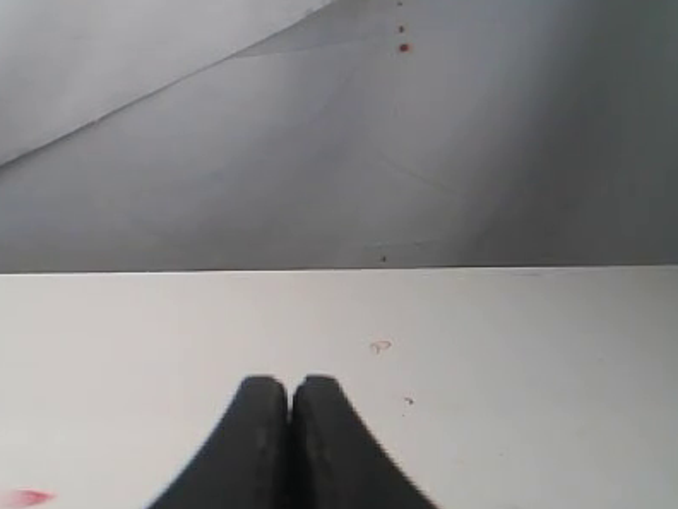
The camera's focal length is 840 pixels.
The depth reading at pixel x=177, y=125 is 0.892 meters.
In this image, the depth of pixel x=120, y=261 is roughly 0.951 meters.
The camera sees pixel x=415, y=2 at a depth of 0.859 meters.
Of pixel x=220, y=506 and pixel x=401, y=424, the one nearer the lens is pixel x=220, y=506.
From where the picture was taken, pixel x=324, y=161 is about 0.921 meters away.
